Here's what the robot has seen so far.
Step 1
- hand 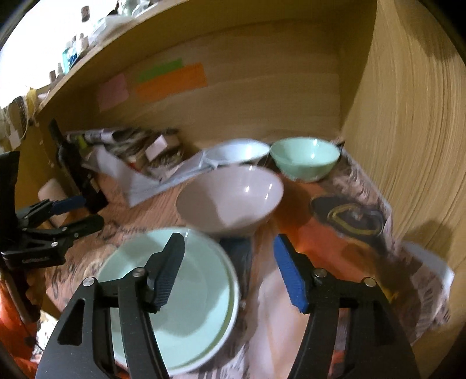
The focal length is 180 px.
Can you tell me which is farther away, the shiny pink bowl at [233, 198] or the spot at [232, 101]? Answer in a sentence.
In terms of distance to the camera, between the shiny pink bowl at [233, 198] and the spot at [232, 101] the larger belongs to the spot at [232, 101].
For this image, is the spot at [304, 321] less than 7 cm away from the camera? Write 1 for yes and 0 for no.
0
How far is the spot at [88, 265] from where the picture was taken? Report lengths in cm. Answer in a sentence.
The distance from the camera to the spot at [88, 265] is 23.7 cm.
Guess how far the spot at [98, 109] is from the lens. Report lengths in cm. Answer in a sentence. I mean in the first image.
The distance from the camera to the spot at [98, 109] is 42.2 cm.
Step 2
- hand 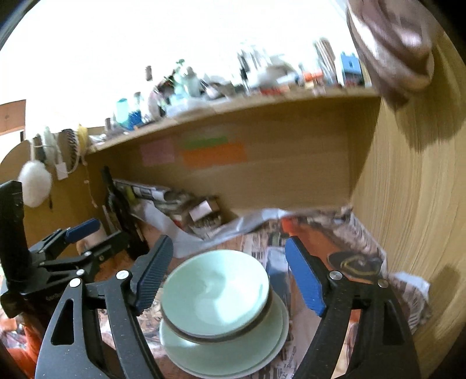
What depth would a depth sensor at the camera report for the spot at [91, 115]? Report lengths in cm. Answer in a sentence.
Judging by eye, the spot at [91, 115] is 59.5 cm from the camera.
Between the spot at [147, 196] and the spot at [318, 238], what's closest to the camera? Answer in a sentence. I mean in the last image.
Between the spot at [147, 196] and the spot at [318, 238], the one that comes first in depth is the spot at [318, 238].
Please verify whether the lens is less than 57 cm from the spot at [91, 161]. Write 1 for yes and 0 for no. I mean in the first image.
1
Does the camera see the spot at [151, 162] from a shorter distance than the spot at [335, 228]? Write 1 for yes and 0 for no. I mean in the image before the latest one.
0
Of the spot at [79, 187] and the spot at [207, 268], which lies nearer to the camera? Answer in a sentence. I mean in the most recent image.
Out of the spot at [79, 187] and the spot at [207, 268], closest to the camera is the spot at [207, 268].
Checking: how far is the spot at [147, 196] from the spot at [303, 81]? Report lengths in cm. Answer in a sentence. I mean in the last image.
The estimated distance from the spot at [303, 81] to the spot at [147, 196] is 47.9 cm.
